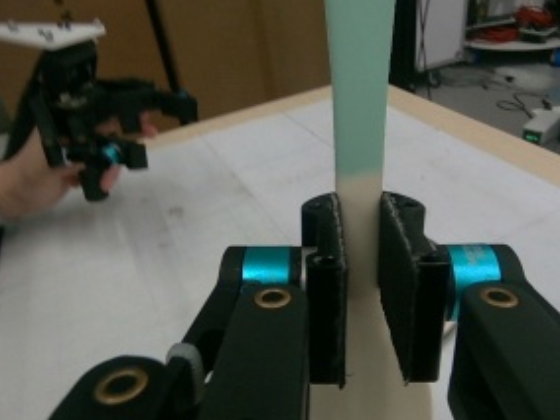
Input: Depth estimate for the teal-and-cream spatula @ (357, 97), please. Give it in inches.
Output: About 3.7 in from the camera.
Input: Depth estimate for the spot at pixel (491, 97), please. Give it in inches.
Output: About 83.3 in from the camera.
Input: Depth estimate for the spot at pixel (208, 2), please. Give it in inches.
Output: About 68.4 in from the camera.
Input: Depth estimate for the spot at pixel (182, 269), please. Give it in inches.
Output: About 15.0 in from the camera.
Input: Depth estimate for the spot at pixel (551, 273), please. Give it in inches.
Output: About 12.1 in from the camera.
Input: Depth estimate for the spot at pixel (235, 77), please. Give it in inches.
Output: About 75.6 in from the camera.
